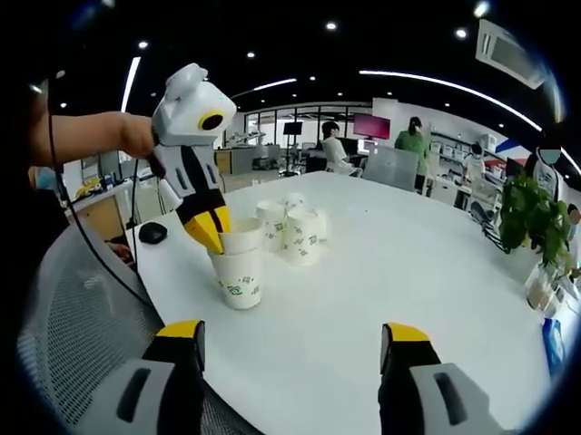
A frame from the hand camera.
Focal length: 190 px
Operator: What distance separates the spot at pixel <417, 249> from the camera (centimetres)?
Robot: 39.2cm
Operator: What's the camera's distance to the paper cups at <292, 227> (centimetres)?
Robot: 31.9cm
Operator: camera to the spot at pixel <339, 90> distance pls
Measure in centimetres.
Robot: 403.2cm
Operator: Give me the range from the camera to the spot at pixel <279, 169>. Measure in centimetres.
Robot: 518.7cm
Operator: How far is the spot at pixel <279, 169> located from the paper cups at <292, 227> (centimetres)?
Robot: 520.1cm
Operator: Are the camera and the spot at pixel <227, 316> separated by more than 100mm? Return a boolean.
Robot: True
